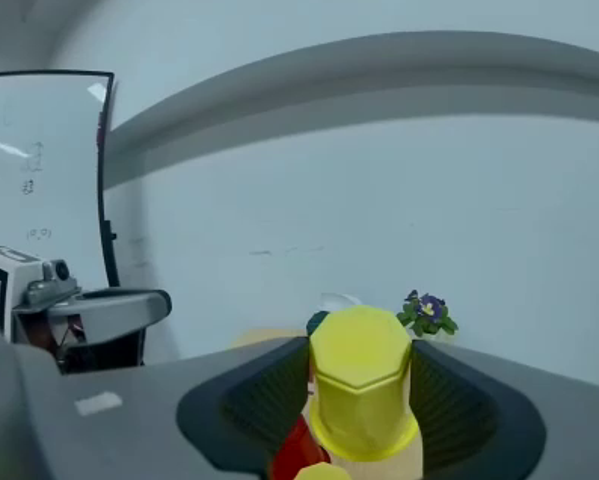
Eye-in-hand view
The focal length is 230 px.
Locate the held yellow cup with one point.
=> (362, 391)
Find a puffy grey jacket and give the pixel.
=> Not in the image.
I want to know how far pixel (388, 70) is from the camera. Round it. Say it as you would aloud.
=> Fifty-one centimetres.
